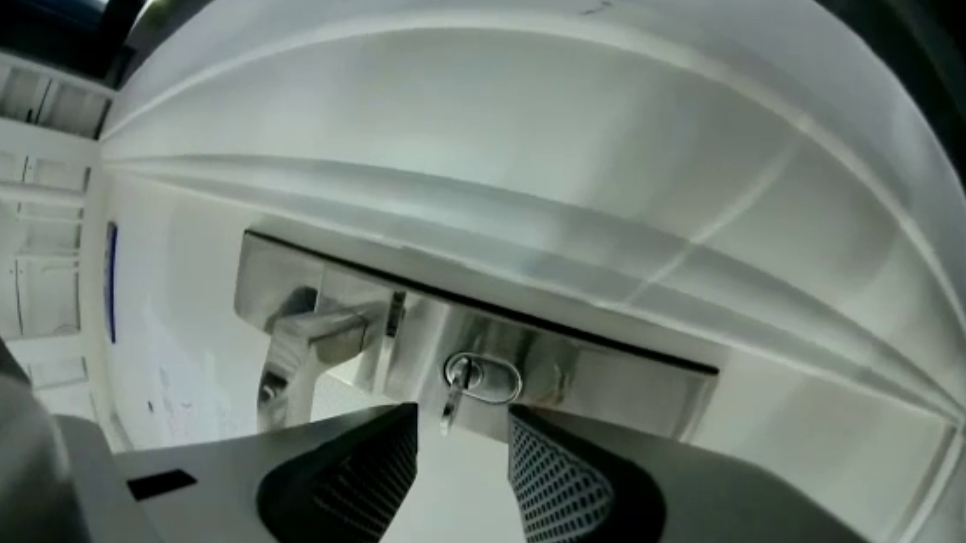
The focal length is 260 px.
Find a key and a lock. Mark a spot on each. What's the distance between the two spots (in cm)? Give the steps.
Key: at (455, 393), depth ≈ 13.2 cm
Lock: at (502, 381), depth ≈ 12.5 cm
Gap in the image plane ≈ 2.5 cm
Depth gap = 13.2 - 12.5 = 0.7 cm
Distance = sqrt(gap in the image plane^2 + depth gap^2) = sqrt(2.5^2 + 0.7^2) = 2.6 cm
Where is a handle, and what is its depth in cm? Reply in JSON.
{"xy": [324, 332], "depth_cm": 10.4}
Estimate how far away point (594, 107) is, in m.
0.078
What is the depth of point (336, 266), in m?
0.147
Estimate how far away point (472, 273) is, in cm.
13.1
